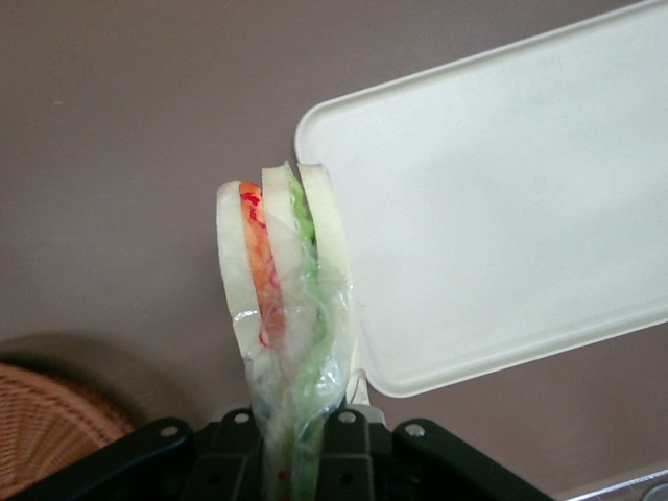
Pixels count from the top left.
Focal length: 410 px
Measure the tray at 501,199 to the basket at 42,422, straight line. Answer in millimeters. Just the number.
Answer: 455
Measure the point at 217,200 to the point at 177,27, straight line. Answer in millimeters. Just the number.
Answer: 241
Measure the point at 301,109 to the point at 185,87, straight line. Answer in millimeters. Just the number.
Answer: 99
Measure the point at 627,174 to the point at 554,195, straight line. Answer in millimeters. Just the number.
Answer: 65
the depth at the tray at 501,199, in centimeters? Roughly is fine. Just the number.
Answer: 35
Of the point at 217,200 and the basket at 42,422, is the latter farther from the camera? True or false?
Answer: true
